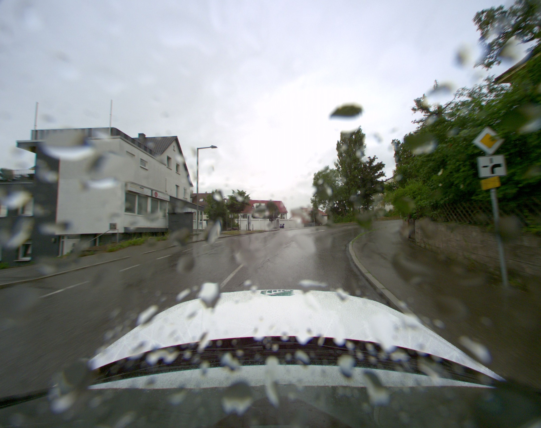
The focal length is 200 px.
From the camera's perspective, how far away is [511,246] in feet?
13.2

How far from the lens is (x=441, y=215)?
21.7ft

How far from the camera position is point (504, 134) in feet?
13.1

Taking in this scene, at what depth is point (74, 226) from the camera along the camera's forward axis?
1312 centimetres

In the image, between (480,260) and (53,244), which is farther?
(53,244)

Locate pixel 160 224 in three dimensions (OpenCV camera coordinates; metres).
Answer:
(-9.91, 1.01, 17.62)

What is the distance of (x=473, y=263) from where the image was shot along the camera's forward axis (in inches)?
197

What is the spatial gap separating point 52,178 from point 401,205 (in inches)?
869

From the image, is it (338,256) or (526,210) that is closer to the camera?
(526,210)

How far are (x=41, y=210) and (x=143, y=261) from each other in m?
12.9

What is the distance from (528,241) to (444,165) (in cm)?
251

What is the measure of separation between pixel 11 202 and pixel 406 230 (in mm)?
24626

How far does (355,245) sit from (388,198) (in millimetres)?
6799

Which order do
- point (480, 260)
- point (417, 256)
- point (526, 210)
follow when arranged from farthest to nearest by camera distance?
point (417, 256), point (480, 260), point (526, 210)

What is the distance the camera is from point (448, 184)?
5.54 m

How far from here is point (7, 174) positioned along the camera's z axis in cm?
1420

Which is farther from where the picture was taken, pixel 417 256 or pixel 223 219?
pixel 223 219

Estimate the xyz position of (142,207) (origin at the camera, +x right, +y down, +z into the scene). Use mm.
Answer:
(-10265, -409, 15798)

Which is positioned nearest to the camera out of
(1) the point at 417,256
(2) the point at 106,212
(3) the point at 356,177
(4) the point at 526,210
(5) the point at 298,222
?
(4) the point at 526,210

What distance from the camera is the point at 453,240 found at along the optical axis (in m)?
5.86

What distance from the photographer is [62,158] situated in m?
13.5

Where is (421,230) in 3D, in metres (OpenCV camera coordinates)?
(5.84, 0.70, 8.05)

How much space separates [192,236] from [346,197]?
102ft
